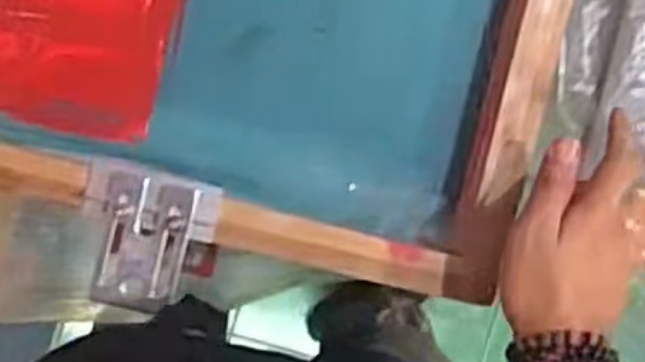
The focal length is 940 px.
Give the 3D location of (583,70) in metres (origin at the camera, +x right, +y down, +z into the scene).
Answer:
(0.181, -0.076, 0.665)

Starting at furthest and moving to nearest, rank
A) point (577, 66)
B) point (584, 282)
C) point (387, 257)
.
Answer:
1. point (577, 66)
2. point (387, 257)
3. point (584, 282)

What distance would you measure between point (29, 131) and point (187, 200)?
0.117 metres

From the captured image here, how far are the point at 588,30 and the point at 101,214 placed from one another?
1.163 ft

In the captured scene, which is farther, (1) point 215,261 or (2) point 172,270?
(1) point 215,261

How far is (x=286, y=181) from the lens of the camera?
2.117 ft

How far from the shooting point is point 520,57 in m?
0.612

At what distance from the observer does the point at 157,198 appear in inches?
22.87

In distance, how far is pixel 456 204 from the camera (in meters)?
0.646

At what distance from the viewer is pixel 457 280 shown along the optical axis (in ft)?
2.036

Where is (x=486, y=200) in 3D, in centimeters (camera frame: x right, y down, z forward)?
(10.5, 1.2, 61.2)

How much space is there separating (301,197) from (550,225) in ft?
0.570

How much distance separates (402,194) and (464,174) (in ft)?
0.146

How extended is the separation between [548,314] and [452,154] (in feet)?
0.482

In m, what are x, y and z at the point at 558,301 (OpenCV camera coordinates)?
(0.134, 0.068, 0.538)

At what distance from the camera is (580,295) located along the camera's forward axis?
1.775 feet

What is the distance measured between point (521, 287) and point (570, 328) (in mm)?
37

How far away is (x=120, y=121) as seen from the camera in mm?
619

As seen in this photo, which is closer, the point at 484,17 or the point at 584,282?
the point at 584,282

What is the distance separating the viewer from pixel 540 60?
612mm

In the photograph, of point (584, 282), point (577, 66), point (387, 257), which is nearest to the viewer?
point (584, 282)

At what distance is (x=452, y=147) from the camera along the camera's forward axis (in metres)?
0.645
